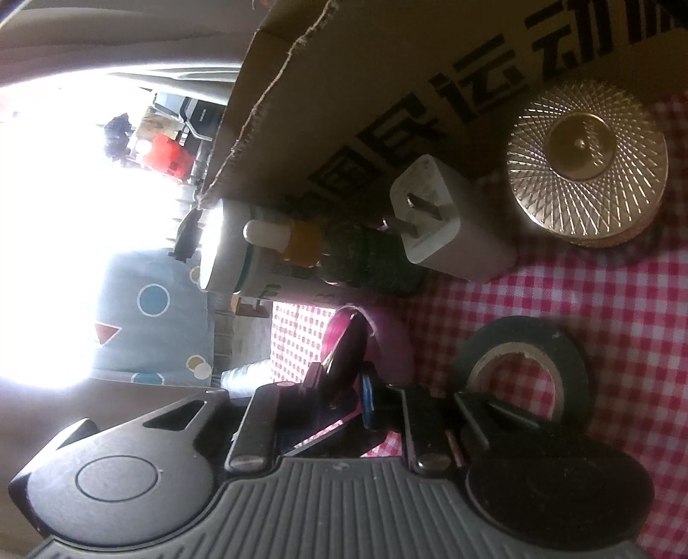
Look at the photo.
> What's the z-distance of the spot at pixel (573,307) from the camera? (Unit: cm) Return JSON.
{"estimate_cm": 10.1}
> need distance the gold round tin at (587,165) to the spot at pixel (493,44)
(Unit: cm) Return JSON.
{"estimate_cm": 4.5}
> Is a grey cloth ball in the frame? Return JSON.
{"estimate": false}
